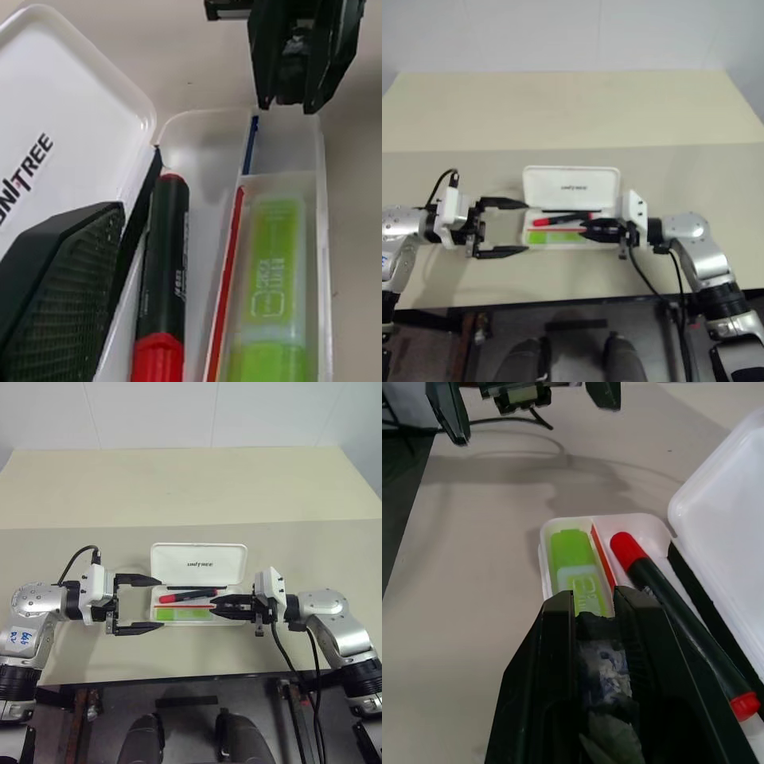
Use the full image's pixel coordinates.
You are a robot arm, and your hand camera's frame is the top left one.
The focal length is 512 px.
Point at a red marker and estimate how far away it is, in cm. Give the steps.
Pixel: (157, 332)
Edge pixels: (138, 310), (185, 312)
Size in pixels = sqrt((185 - 138)^2 + (312 - 310)^2) = 47 px
True size: about 1.8 cm
Distance = focal length * true size / size in pixels = 512 * 1.8 / 47 = 19.6 cm
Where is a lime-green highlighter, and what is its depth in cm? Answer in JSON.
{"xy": [264, 346], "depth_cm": 18.2}
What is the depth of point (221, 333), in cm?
18.9
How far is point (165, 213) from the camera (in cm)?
22.9
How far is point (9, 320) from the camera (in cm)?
6.1
